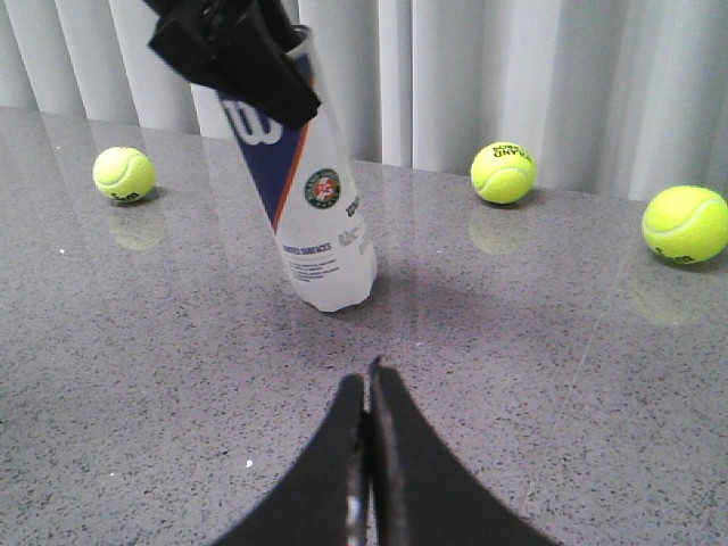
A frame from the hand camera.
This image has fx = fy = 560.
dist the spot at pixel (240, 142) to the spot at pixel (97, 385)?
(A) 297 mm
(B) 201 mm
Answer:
B
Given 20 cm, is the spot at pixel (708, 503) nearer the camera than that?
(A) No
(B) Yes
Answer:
A
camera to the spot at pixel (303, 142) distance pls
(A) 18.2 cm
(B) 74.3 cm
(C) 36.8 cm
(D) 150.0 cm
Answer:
C
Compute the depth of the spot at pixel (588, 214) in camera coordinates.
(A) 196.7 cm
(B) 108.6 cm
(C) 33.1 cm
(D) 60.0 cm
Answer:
D
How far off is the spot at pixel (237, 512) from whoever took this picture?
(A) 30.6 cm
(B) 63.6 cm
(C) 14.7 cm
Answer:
A
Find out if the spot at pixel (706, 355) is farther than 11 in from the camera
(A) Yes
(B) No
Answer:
A
